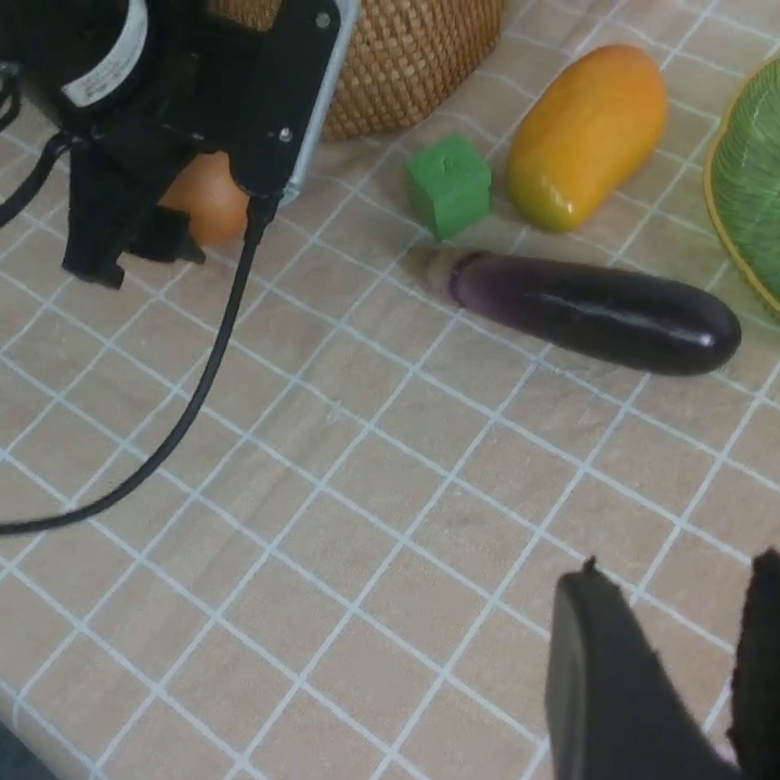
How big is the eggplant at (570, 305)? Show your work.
True size: about 15.7 cm
Endpoints: (426, 274), (739, 343)
Apparent size = sqrt((739 - 426)^2 + (343 - 274)^2) = 321 px
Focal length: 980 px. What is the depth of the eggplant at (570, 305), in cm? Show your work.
Distance from the camera = focal length * true size / apparent size = 980 * 15.7 / 321 = 47.9 cm
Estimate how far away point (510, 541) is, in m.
0.449
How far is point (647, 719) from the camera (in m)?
0.079
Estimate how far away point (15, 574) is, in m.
0.465
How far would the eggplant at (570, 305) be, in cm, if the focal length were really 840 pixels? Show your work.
Distance from the camera = focal length * true size / apparent size = 840 * 15.7 / 321 = 41.1 cm
